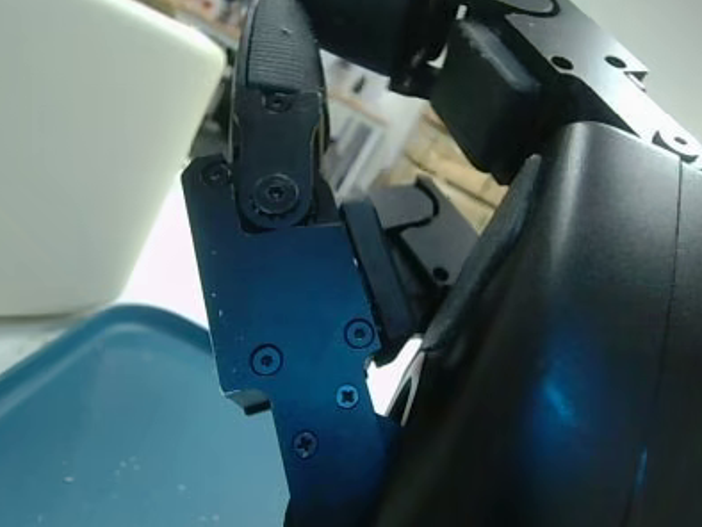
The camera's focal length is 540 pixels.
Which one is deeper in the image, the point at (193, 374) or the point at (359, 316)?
point at (193, 374)
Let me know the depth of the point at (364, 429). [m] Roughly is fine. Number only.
0.07
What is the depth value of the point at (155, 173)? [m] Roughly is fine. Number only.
0.28
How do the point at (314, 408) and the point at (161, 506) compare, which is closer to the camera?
point at (314, 408)
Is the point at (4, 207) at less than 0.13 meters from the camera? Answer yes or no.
No
